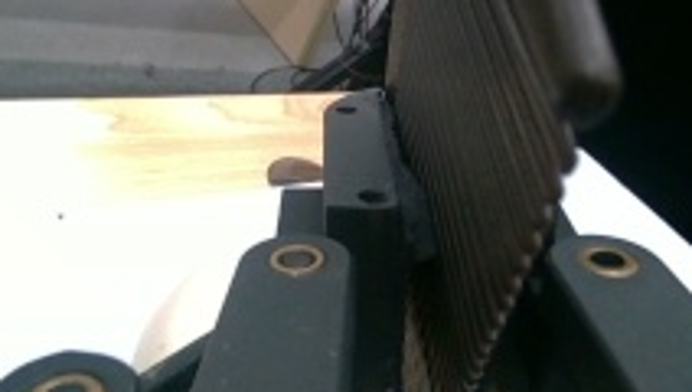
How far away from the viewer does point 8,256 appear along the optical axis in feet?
0.844

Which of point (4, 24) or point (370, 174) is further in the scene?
point (4, 24)

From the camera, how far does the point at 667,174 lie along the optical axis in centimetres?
117.7

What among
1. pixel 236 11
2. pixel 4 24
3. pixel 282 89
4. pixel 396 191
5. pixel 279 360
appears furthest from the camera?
pixel 236 11

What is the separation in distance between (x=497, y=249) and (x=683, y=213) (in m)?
1.223

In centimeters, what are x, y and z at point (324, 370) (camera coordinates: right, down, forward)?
(-0.2, 1.5, 6.1)

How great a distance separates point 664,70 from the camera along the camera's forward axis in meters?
1.153

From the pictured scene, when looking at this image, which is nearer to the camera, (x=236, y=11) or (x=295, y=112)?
(x=295, y=112)

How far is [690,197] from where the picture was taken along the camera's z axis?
1.154m

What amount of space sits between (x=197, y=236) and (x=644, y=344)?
25.7cm

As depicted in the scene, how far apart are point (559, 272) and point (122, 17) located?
182.0 cm

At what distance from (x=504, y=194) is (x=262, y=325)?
0.026m

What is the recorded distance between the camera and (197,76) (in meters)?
1.672

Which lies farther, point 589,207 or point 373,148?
point 589,207

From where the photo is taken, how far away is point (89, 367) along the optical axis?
2.52 inches

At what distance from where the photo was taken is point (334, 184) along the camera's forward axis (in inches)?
3.72

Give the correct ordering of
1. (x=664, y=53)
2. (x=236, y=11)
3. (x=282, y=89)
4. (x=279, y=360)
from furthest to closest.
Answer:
(x=236, y=11), (x=282, y=89), (x=664, y=53), (x=279, y=360)

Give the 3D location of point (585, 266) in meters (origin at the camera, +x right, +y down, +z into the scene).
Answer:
(0.026, 0.007, 0.077)

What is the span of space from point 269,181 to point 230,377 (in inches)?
12.58

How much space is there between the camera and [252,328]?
0.067 m

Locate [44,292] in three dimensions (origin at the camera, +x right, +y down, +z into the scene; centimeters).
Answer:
(-10.8, 3.4, 25.2)

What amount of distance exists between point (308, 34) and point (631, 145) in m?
0.933

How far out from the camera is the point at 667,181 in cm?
117.9
